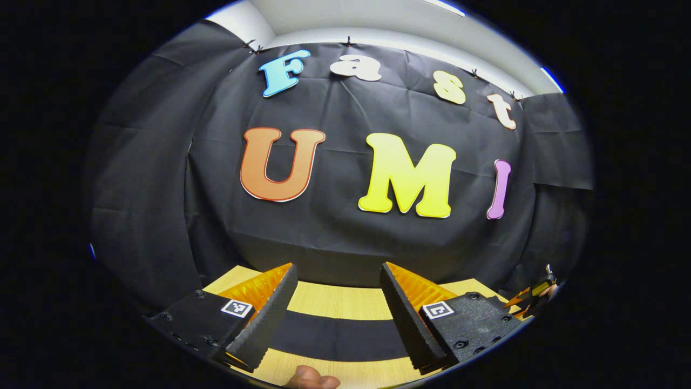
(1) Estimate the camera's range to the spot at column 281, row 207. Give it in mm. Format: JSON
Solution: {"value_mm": 531}
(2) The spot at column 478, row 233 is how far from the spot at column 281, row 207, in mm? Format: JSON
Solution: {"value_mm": 792}
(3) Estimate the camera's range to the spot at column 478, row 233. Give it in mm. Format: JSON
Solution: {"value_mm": 567}
